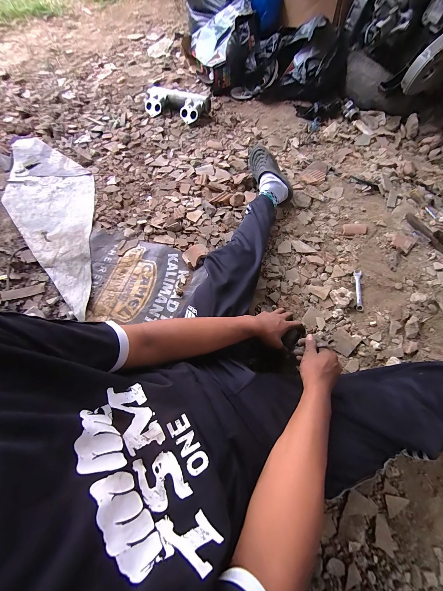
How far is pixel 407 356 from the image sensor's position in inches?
25.58

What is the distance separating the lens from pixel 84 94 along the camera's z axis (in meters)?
1.25

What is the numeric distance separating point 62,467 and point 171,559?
11.4 centimetres

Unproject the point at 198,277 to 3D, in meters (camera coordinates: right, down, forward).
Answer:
(-0.082, -0.064, 0.748)

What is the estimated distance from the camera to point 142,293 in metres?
0.71

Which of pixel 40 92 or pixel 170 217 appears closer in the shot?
pixel 170 217

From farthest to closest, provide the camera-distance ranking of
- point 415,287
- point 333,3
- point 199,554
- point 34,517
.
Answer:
point 333,3, point 415,287, point 199,554, point 34,517

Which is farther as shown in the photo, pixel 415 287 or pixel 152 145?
pixel 152 145

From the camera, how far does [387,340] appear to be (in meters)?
0.66

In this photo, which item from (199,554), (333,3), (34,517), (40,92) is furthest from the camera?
(40,92)

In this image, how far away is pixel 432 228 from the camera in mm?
833

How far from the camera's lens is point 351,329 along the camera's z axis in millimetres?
669

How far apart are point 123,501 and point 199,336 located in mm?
256

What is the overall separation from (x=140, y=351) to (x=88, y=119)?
4.846ft

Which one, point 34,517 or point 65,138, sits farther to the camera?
point 65,138

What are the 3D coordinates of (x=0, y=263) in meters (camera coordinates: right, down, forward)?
(-0.802, -0.117, 0.762)

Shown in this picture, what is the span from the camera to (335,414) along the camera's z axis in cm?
40.5

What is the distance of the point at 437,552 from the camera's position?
1.533ft

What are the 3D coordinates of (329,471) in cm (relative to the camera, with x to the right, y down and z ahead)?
(17.6, 28.8, 34.3)

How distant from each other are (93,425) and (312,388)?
0.35 m

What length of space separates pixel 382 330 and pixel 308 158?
88.1 centimetres

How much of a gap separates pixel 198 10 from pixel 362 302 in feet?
6.50

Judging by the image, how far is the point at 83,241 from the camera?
79.9 cm
